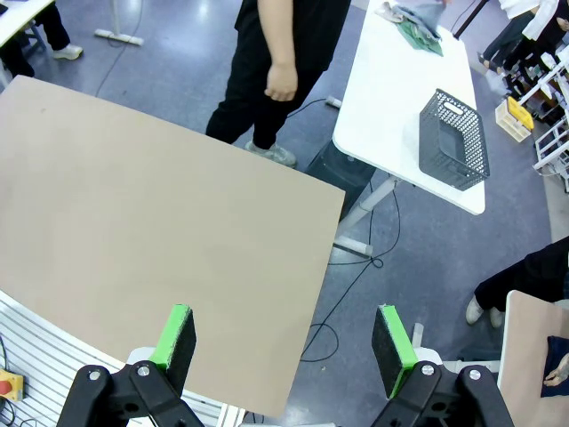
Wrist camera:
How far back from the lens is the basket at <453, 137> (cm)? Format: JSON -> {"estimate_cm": 109.5}
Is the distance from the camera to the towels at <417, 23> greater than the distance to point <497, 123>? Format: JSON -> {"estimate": false}
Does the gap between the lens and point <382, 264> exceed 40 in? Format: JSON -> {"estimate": true}
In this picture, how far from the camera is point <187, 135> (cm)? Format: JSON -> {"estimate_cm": 81.5}
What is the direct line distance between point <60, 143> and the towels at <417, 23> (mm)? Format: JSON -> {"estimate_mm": 1548}
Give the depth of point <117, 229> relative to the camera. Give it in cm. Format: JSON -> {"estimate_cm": 68.5}
